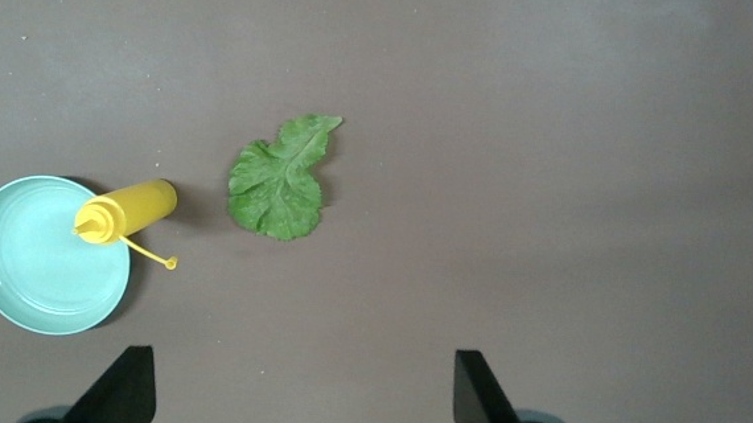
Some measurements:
To move the yellow squeeze bottle @ <111, 216> onto the spot of the green lettuce leaf by the shortest path, which way does it go in the image, left or right? -> Right.
A tool is carried from the yellow squeeze bottle @ <111, 216> straight over to the green lettuce leaf. Does it head left or right in the picture? -> Right.
